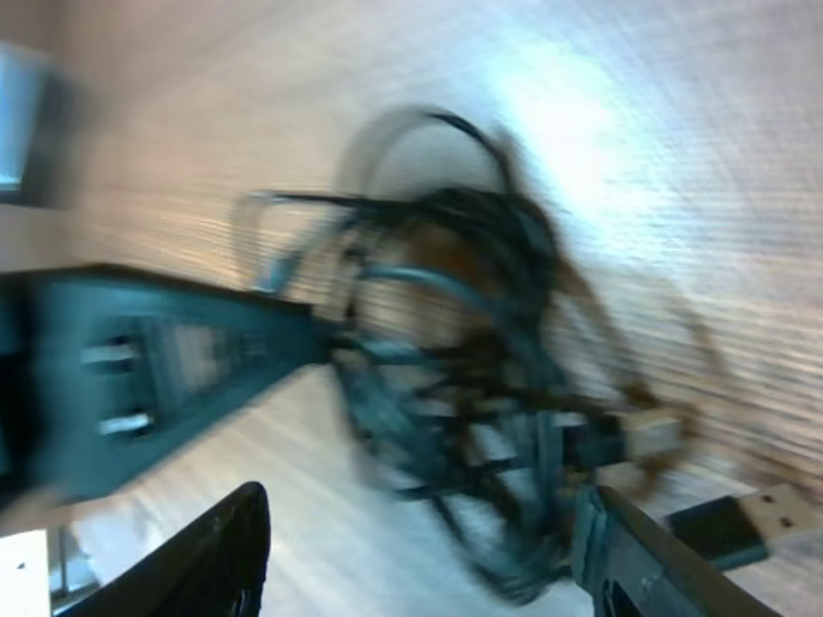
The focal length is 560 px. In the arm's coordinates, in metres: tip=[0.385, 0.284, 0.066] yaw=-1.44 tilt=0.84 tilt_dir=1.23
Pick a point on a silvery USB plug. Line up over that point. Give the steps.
Silvery USB plug: at (746, 513)
Spot straight below the gripper: (611, 430)
Error right in the image: about 0.031 m
Error up in the image: about -0.012 m
Image right, in the arm's axes = (cos(yaw), sin(yaw)) = (cos(-1.44), sin(-1.44)) = (0.130, -0.991)
Image up, in the arm's axes = (-sin(yaw), cos(yaw)) = (0.991, 0.130)
Move = error right * image right + error up * image up = 0.031 * (0.130, -0.991) + (-0.012) * (0.991, 0.130) = (-0.008, -0.032) m
Target = tip + move = (0.385, 0.284) + (-0.008, -0.032) = (0.377, 0.252) m
Length of the move = sqrt((-0.008)^2 + (-0.032)^2) = 0.033 m
Already lined up (within 0.02 m)? 0.033 >= 0.02, so no
